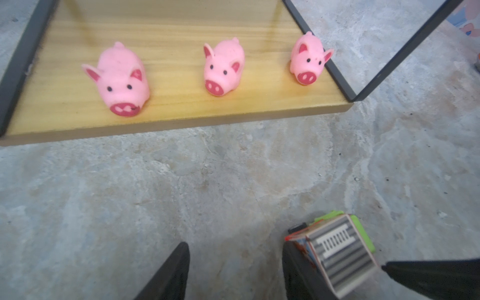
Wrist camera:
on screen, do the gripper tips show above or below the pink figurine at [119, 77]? below
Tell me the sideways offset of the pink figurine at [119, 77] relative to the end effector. 74 millimeters left
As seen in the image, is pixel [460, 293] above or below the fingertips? below
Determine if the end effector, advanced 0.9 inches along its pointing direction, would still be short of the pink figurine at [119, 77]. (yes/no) yes
